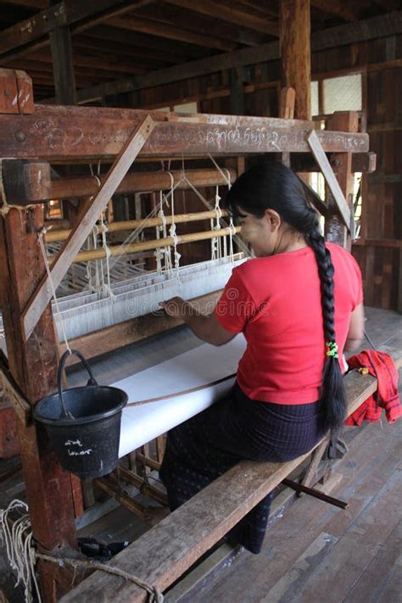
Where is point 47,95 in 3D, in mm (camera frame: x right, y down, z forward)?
(-2765, -3722, 9328)

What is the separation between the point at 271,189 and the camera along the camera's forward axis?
1569 millimetres

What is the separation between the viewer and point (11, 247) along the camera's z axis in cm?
131

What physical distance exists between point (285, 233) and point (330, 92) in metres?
4.58

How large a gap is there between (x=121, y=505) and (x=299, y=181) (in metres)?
2.01

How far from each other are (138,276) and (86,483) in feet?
3.69

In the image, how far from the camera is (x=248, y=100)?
6324mm

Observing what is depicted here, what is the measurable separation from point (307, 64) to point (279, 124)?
0.75 m

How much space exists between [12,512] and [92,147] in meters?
1.33

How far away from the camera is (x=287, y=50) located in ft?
8.67

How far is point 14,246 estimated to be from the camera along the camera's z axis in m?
1.31

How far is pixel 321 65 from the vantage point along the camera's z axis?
5566mm

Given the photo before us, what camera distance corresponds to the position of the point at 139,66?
6836mm

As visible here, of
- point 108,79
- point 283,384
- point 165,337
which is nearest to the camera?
point 283,384

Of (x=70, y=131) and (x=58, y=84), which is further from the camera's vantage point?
(x=58, y=84)

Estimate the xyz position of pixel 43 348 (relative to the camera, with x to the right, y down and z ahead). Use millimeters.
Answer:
(-433, 131, 1423)

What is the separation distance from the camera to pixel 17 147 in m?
1.25

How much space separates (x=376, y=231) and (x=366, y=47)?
6.13ft

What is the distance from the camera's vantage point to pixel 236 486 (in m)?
1.63

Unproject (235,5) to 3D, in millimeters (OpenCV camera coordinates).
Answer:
(309, -2659, 4641)

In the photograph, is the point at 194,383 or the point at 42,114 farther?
the point at 194,383

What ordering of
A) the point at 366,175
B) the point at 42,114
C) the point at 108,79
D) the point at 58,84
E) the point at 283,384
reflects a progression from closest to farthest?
the point at 42,114
the point at 283,384
the point at 58,84
the point at 366,175
the point at 108,79

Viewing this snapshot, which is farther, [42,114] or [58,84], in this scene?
[58,84]
